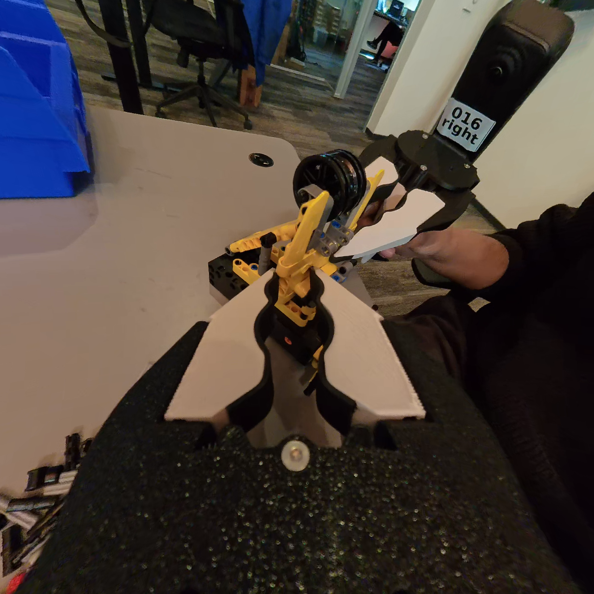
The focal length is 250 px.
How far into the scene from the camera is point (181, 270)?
8.17 inches

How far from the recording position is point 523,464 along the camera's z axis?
0.250 meters

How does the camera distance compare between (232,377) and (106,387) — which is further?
(106,387)

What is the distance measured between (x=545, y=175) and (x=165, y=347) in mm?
2710

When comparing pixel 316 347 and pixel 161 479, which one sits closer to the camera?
pixel 161 479

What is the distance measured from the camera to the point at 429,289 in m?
1.486

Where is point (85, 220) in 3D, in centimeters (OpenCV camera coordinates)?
(-17.8, -6.4, 21.0)

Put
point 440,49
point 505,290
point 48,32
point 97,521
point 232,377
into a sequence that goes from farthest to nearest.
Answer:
point 440,49 → point 505,290 → point 48,32 → point 232,377 → point 97,521

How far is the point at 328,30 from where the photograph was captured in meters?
4.093

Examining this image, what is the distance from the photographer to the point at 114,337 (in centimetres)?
16.3

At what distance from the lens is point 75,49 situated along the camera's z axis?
2018 millimetres

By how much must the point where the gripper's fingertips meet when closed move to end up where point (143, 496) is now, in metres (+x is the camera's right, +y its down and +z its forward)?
(-0.028, 0.051, -0.107)

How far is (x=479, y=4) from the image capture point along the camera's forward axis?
1.932 m

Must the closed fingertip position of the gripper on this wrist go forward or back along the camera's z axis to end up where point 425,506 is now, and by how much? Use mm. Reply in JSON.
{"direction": "back", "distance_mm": 108}

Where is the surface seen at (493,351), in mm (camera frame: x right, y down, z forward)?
(243, 68, 308)

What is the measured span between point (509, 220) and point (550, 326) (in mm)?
2447

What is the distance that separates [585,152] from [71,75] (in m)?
2.655

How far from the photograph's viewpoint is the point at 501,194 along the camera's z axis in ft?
6.915

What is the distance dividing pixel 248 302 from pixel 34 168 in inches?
8.67

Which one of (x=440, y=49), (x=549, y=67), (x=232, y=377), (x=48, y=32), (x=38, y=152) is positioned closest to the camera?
(x=232, y=377)

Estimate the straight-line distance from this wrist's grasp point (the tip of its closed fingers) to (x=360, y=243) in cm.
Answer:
5.0

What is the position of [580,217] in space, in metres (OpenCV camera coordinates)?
(0.323, -0.090, 0.283)

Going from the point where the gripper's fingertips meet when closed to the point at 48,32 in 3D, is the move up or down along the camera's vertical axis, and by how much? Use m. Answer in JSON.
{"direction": "up", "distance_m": 0.259}

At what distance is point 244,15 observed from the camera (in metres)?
1.429

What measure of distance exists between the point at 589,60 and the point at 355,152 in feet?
5.009

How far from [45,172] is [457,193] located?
0.323 m
